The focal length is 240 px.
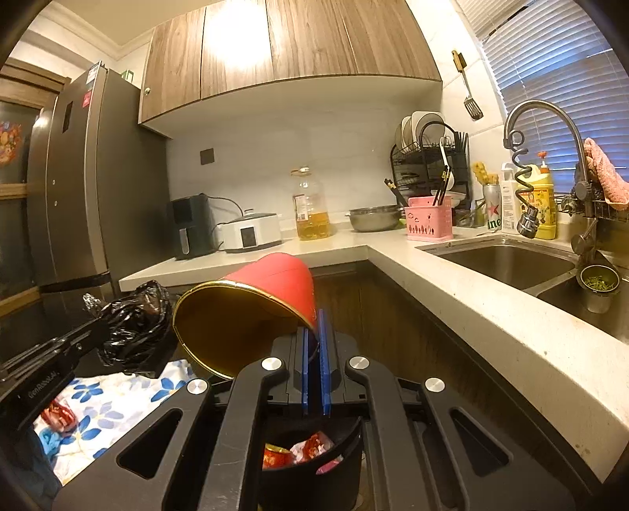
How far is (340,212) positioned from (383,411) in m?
1.303

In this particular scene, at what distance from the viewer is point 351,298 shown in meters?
0.817

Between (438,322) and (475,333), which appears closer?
(475,333)

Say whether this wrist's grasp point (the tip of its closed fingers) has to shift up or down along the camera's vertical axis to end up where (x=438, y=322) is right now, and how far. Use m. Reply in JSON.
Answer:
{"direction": "down", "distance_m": 0.076}

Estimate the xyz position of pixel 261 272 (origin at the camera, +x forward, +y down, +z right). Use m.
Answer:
(0.132, 0.009, -0.029)

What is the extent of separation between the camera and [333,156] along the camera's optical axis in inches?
49.85

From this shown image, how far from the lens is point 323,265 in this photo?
779 mm

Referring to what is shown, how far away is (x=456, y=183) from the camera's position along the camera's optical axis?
913mm

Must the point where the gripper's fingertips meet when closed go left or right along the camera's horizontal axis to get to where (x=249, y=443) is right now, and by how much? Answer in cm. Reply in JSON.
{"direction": "left", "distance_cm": 1.6}

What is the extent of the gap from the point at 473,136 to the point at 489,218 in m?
0.388

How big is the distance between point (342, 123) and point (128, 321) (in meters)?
1.393

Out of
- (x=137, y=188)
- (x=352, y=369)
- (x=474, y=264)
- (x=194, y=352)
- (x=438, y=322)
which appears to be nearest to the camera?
(x=352, y=369)

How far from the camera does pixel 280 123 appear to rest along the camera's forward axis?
122.0 centimetres

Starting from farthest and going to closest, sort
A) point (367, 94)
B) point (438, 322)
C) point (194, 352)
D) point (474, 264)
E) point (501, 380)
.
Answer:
point (367, 94)
point (474, 264)
point (438, 322)
point (501, 380)
point (194, 352)

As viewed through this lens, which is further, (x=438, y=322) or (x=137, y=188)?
(x=137, y=188)

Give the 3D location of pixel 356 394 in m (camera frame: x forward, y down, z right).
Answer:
(0.066, 0.043, 0.013)

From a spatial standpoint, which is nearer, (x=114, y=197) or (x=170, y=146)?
(x=114, y=197)

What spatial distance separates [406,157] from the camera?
1123 mm

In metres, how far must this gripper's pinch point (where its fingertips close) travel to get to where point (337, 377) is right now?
0.056

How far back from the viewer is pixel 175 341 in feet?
0.508

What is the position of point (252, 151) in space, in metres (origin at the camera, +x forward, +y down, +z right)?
(1.245, -0.589, -0.338)

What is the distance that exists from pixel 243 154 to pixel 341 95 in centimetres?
63.6

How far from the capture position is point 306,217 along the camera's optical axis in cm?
108.7

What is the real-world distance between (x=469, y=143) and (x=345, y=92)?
668mm

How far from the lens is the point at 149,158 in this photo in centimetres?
101.0

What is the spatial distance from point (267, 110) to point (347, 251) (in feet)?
3.139

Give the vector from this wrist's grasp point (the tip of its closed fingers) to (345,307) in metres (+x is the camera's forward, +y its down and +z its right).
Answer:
(0.694, 0.139, 0.110)
